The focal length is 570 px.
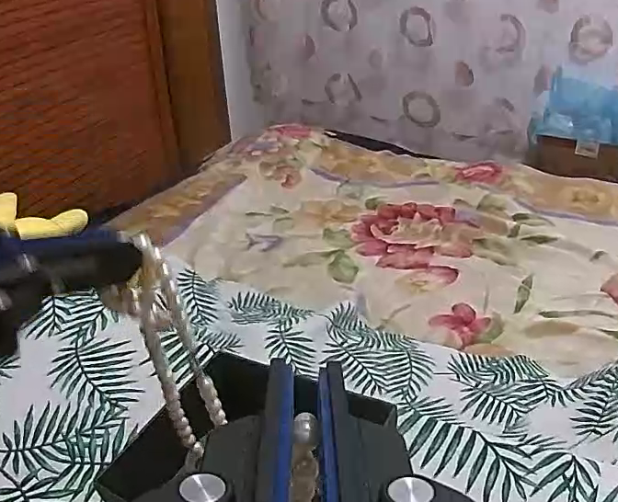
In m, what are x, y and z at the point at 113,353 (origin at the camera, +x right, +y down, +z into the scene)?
(-0.168, 0.089, 0.462)

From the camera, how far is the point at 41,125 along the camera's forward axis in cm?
108.5

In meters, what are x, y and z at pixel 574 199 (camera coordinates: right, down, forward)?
(0.614, -0.118, 1.208)

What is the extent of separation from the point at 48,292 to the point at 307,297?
0.831 m

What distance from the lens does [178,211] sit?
120.2 centimetres

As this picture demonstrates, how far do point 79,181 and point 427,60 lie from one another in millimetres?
1360

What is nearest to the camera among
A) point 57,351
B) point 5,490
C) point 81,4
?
point 5,490

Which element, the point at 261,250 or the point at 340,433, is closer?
the point at 340,433

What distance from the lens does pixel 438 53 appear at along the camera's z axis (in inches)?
77.41

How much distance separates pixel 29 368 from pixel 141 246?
315 mm

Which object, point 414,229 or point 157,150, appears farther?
point 157,150

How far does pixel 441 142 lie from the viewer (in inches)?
84.02

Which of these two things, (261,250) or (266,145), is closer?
(261,250)

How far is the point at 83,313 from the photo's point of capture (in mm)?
513

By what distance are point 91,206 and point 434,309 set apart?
0.812 m

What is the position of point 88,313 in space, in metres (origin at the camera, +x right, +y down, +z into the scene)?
(-0.212, 0.060, 0.515)

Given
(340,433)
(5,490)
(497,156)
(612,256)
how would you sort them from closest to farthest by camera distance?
(340,433), (5,490), (612,256), (497,156)

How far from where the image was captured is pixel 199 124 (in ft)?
5.275

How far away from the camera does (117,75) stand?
1246 mm

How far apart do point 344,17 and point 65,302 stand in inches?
72.48

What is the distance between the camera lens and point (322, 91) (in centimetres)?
226.9

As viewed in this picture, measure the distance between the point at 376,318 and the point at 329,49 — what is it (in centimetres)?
153.0

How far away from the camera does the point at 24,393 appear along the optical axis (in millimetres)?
422
